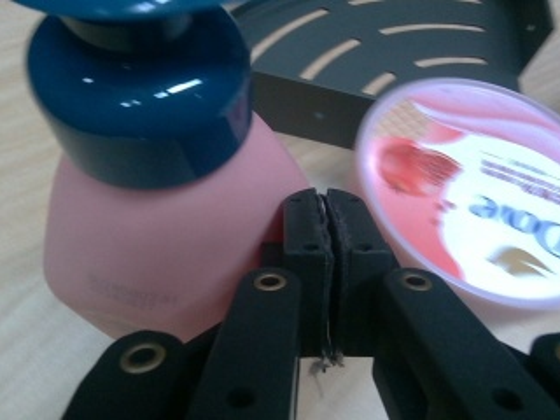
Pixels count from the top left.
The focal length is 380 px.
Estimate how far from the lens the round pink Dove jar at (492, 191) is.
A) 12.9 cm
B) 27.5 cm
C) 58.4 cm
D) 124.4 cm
A) 12.9 cm

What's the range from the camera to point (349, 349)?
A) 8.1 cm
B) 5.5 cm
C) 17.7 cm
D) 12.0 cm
A) 8.1 cm

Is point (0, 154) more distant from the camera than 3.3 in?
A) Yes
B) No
A) Yes

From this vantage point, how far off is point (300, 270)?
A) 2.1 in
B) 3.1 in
B) 3.1 in

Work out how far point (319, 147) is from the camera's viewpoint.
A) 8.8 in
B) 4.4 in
A) 8.8 in

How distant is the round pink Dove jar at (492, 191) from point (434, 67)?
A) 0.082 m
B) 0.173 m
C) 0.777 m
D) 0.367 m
B) 0.173 m

